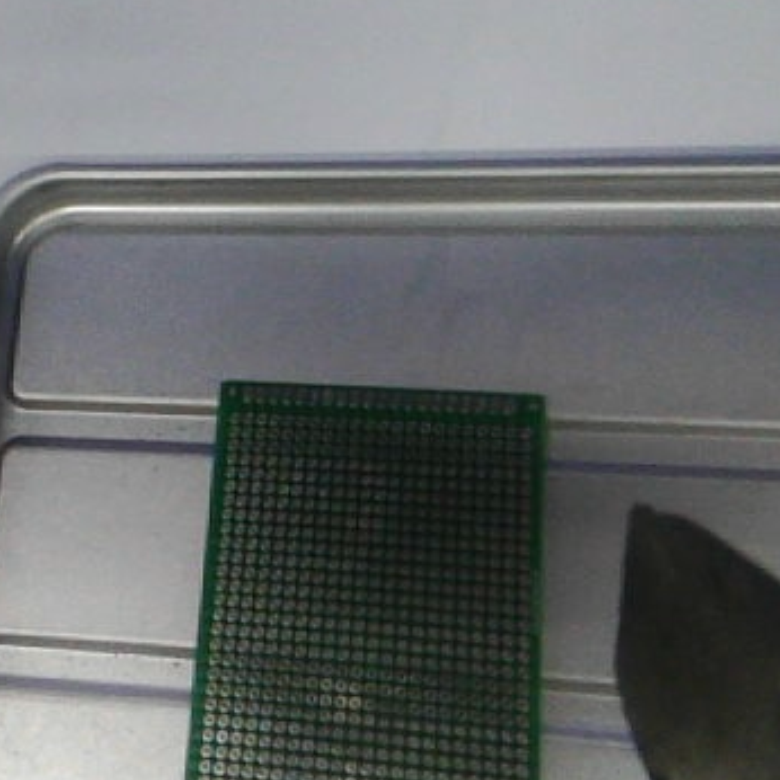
How far the fingers are from the tray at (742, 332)? Report lengths in mm. Answer: 123
